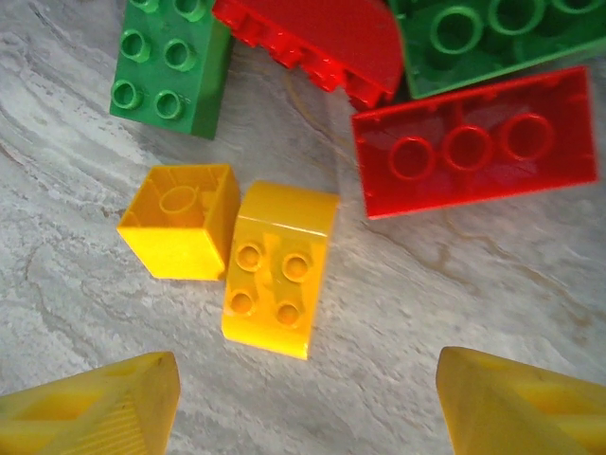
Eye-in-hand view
In a horizontally flipped copy of this photo, which side of the yellow brick at (282, 231) would the green sloped brick at (175, 47) be on: right or left?
Right.

With x increasing rightward, is the step dx from the green sloped brick at (175, 47) to the image centre positive?
Yes.

If this shot were displayed unmirrored, unlike a selfie preview, is the yellow brick at (282, 231) on the left or right of the red lego at (512, 137)?
Left.

